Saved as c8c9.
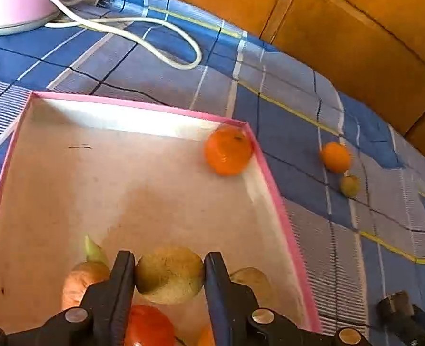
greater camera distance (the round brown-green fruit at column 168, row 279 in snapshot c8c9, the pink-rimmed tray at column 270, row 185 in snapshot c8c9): the pink-rimmed tray
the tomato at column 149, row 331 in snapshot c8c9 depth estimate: 0.125 meters
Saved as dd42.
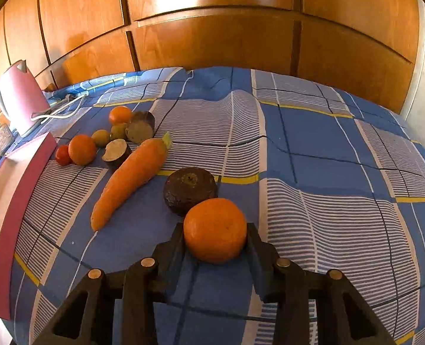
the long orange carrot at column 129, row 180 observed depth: 0.146 meters
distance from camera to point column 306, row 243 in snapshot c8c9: 0.244 meters
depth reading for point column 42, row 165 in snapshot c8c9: 0.180 meters
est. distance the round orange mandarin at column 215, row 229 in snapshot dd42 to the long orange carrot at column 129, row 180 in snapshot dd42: 0.092 meters
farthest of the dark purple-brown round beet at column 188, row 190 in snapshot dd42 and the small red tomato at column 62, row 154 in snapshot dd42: the small red tomato
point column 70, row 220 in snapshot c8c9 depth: 0.167 meters
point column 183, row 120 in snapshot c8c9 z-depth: 0.240 meters
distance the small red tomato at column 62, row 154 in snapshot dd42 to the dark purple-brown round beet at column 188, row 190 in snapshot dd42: 0.200 meters
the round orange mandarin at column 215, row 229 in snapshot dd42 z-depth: 0.096 meters
